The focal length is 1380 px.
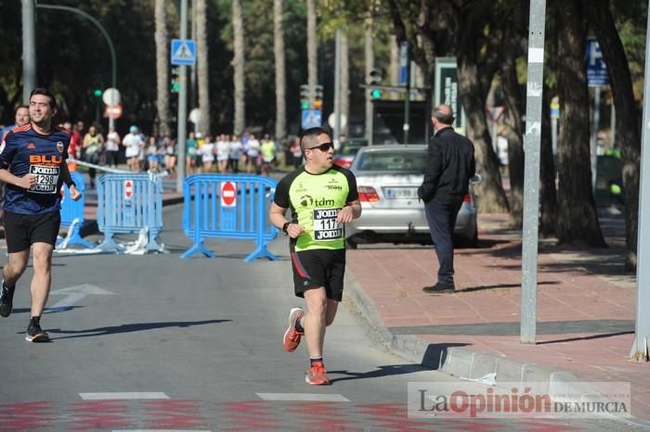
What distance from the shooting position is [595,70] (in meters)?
26.0

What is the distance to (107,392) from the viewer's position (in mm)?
8367

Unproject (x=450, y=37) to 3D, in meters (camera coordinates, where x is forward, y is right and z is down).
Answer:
(29.59, 2.71, -3.85)

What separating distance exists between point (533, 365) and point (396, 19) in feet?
75.2

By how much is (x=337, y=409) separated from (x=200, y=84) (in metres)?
47.8

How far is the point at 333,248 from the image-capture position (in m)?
8.97

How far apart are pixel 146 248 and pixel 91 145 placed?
23.4 m

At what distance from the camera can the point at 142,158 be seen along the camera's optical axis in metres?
46.5

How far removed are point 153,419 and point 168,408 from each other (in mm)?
400

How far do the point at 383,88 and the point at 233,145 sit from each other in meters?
19.1

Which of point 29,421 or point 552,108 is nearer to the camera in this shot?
point 29,421

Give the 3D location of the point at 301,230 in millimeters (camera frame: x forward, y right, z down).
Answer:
(8852, -152, 93)

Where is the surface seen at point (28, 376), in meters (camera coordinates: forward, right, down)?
(8.98, -1.94, 1.05)

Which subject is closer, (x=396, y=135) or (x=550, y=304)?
(x=550, y=304)

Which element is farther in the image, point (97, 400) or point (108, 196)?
point (108, 196)

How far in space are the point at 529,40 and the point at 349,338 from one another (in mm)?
2972

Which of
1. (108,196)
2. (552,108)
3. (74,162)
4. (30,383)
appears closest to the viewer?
(30,383)

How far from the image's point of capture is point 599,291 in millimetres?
14172

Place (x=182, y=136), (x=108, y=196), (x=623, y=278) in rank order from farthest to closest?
1. (x=182, y=136)
2. (x=108, y=196)
3. (x=623, y=278)

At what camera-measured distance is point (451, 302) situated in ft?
43.0

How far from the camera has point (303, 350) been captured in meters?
10.7

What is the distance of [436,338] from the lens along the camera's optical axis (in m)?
10.5

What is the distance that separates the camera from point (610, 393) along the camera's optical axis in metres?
8.04
